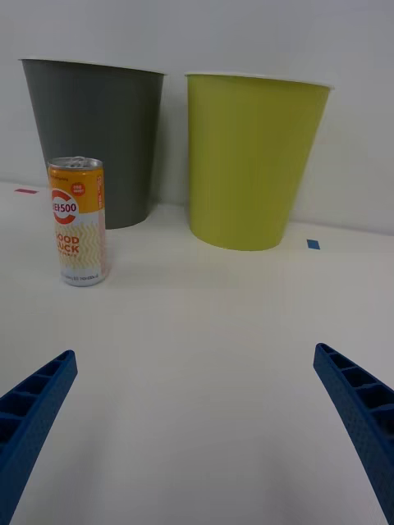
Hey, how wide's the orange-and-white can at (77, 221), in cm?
5.0 cm
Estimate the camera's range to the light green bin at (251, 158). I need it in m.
0.417 m
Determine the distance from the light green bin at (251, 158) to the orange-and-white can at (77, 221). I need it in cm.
23.2 cm
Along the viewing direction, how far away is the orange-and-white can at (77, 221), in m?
0.324 m
